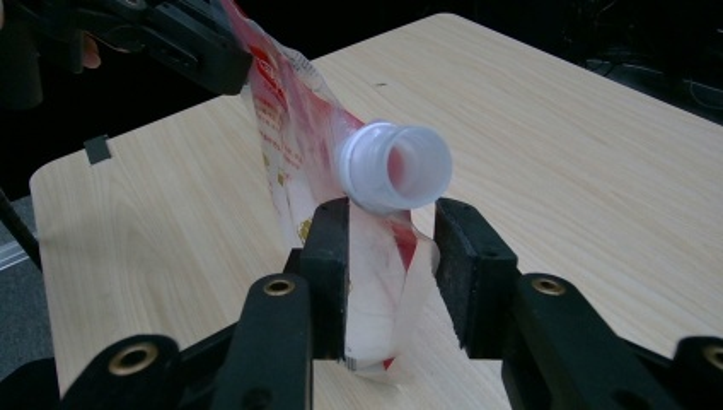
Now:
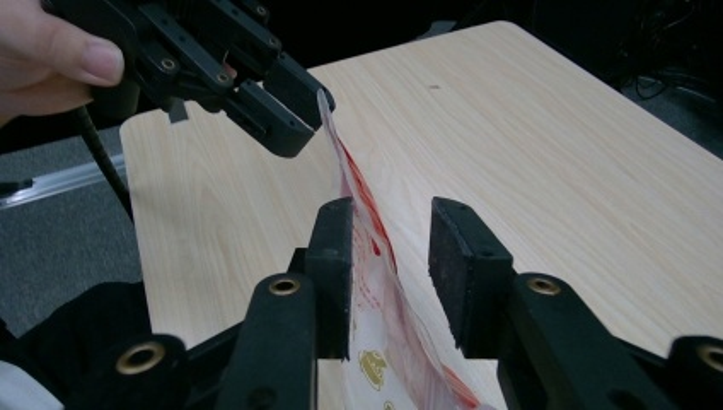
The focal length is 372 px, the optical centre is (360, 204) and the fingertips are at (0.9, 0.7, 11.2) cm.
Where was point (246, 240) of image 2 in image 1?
[182, 281]
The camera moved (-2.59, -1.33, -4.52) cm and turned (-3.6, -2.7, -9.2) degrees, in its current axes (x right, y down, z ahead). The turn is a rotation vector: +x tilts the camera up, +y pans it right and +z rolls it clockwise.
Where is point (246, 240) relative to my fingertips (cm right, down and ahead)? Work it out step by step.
In image 1: (182, 281)
Lens distortion: small
With the camera's turn undone = (182, 281) rotated by (3.6, 2.7, 9.2) degrees = (197, 229)
Parallax in x = 197 - 246 = -49 px
Pixels from centre = 197 - 360 = -163 px
Depth = (focal length * move right - pixels from centre * move ahead) / parallax = (372 * (-2.59) - (-163) * (-4.52)) / (-49) = (-963.48 - 736.76) / (-49) = -1700.24 / (-49) = 34.7 cm
Right of the camera = (x - centre x) * depth / focal length = (246 - 360) * 34.7 / 372 = -10.6 cm
Down from the camera = (y - centre y) * depth / focal length = (240 - 204) * 34.7 / 372 = 3.4 cm
From the fingertips = (right, down, depth) - fingertips = (-10.6, 3.4, 34.7) - (0.9, 0.7, 11.2) = (-11.5, 2.7, 23.5) cm
Would closing now pinch that exact spot? no
